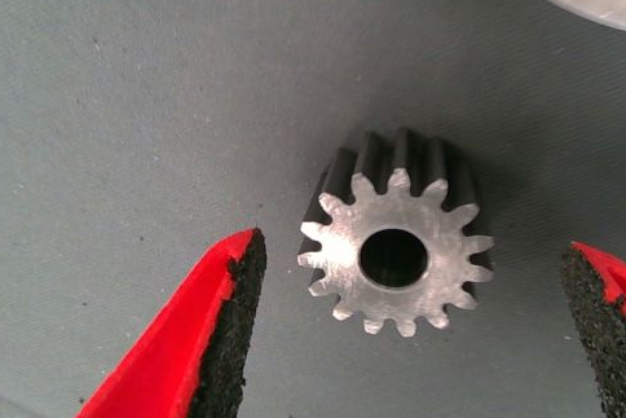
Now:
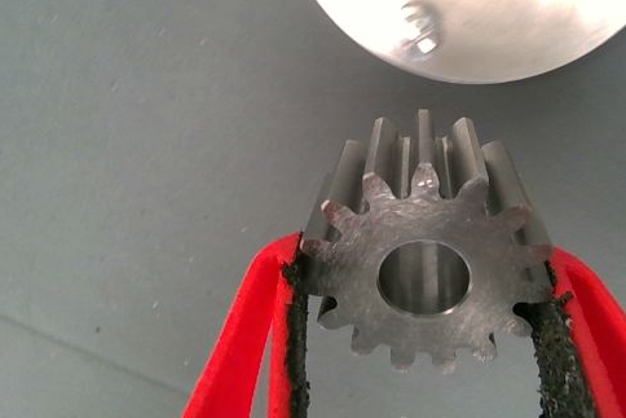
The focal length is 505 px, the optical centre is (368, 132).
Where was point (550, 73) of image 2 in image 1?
out of view
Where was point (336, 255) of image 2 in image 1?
moved
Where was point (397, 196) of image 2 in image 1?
moved
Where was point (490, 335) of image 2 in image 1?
on the gripper
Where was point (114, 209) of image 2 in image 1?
[101, 230]
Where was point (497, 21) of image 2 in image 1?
out of view
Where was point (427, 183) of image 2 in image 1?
moved
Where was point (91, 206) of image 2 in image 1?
[68, 225]
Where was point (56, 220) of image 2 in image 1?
[21, 244]
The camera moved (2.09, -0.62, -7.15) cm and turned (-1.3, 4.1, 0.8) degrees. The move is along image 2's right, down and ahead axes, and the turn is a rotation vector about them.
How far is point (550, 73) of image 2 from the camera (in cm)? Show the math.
Match in image 1: out of view, so can't triangulate
Depth by eye: about 18.0 cm
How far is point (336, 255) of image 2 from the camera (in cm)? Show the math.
Match in image 1: it moved, so can't triangulate
Depth by eye: about 8.1 cm
